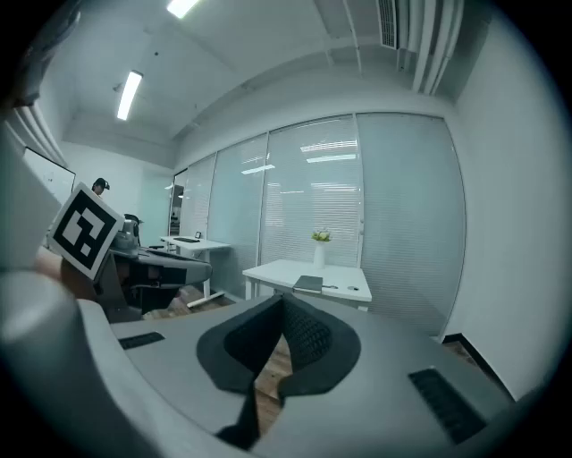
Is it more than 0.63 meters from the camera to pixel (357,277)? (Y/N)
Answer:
Y
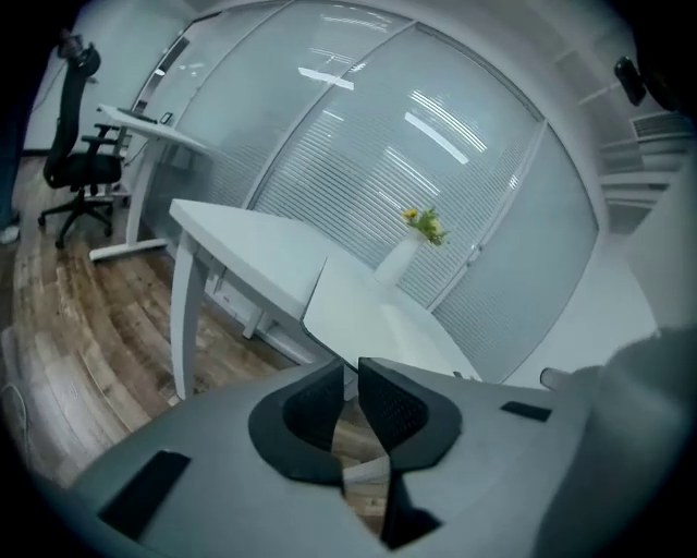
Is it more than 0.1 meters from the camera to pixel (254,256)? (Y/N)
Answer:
Y
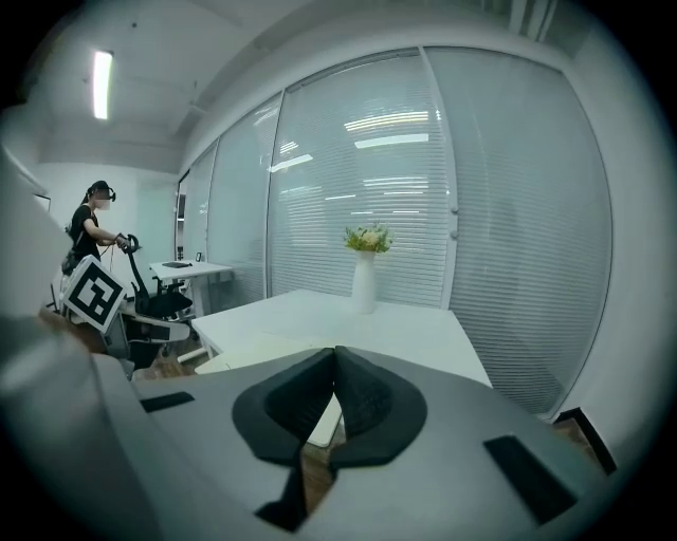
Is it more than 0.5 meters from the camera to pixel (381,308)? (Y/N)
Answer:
Y
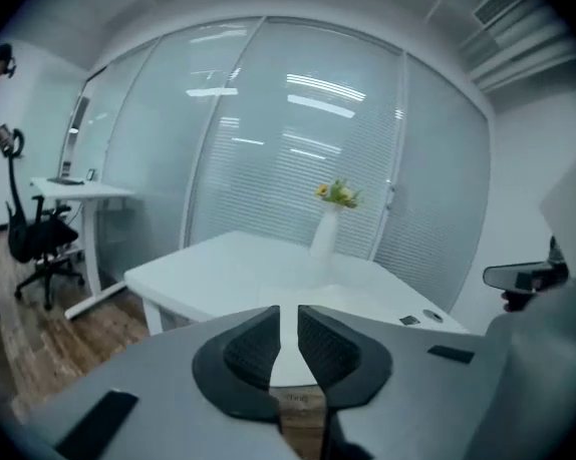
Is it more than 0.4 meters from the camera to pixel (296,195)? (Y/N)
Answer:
Y
